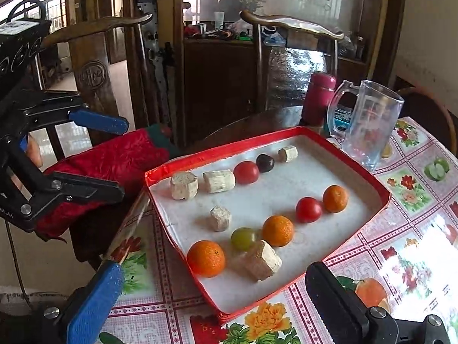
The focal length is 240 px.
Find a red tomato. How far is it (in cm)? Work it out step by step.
Pixel: (309, 210)
Edge pixels: (309, 197), (309, 222)
Size in pixels = 222 - 197 = 25 px
Actual size ≈ 2.9 cm
Distance = focal length × actual size / size in pixels = 240 × 2.9 / 25 = 27.8 cm
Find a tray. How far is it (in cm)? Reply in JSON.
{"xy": [320, 165], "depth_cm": 35.3}
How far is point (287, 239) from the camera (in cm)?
23.4
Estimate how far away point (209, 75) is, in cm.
112.2
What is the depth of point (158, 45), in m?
1.020
